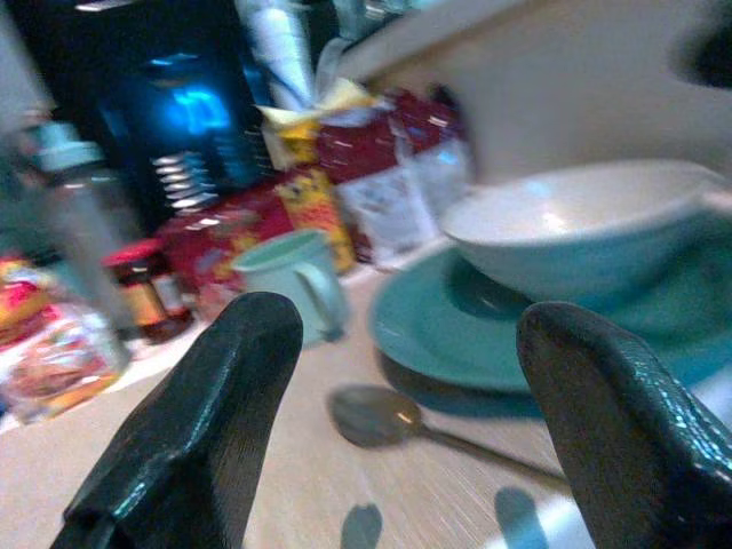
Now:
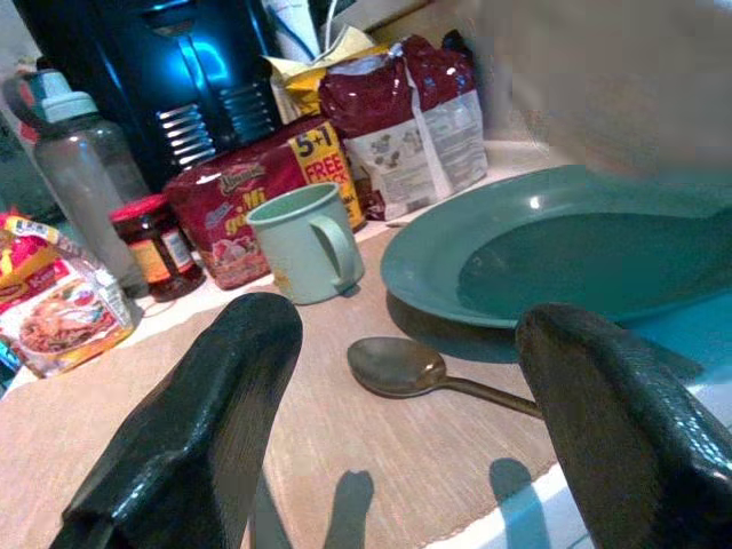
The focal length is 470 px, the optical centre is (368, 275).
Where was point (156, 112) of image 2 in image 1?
[150, 159]
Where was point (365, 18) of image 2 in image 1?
[357, 72]
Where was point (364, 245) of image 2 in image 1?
[350, 288]
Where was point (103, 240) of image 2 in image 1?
[96, 284]
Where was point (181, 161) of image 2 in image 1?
[175, 207]
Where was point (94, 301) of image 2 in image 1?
[84, 345]
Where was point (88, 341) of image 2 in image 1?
[77, 385]
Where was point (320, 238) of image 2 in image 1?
[303, 284]
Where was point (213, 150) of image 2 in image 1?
[207, 196]
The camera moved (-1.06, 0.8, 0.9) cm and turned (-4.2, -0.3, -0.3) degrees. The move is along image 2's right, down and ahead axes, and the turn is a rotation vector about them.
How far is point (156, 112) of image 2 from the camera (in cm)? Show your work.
Match in image 1: (150, 159)
Lens distortion: small
With the camera's turn undone = (150, 159) rotated by (4.2, 0.3, 0.3) degrees = (149, 121)
Parallax in y = 121 - 112 = 9 px, too small to triangulate
Estimated depth ~ 57.7 cm
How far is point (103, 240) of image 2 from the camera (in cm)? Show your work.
Match in image 1: (96, 284)
Lens distortion: small
With the camera's turn undone = (96, 284) rotated by (4.2, 0.3, 0.3) degrees = (99, 248)
Parallax in y = 248 - 240 = 8 px, too small to triangulate
Estimated depth ~ 50.5 cm
